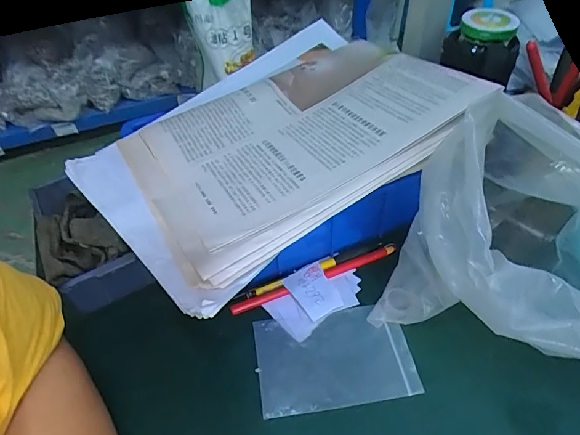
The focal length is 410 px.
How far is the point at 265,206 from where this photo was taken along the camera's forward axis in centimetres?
30.0

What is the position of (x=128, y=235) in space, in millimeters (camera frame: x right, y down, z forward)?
(-127, 14, 321)

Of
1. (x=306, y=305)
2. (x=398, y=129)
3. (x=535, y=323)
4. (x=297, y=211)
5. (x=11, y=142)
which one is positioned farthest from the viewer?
(x=11, y=142)

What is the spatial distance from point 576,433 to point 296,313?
0.731 ft

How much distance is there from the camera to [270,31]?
1.424 meters

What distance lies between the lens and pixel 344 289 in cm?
37.0

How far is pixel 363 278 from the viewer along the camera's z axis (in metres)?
0.382

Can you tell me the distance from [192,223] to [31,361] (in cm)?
13.2

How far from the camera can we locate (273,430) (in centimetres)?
29.8

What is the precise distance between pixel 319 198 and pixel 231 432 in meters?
0.183

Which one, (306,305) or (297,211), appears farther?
(306,305)

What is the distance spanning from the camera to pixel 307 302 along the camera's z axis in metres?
0.357

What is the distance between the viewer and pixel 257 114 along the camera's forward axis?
382 millimetres

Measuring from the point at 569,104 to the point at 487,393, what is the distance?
243 millimetres

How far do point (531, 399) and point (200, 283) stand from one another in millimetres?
267

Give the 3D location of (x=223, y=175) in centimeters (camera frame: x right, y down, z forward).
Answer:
(-5.7, -3.6, 35.0)

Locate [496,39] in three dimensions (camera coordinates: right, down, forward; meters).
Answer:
(0.178, -0.153, 0.350)

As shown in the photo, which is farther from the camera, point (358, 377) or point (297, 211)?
point (358, 377)

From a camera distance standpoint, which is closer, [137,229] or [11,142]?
[137,229]

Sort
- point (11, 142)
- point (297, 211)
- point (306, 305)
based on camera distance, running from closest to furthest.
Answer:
1. point (297, 211)
2. point (306, 305)
3. point (11, 142)

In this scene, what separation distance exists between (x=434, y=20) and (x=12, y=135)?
272.8 cm

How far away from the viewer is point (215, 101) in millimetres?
407

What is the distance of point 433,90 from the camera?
0.331 metres
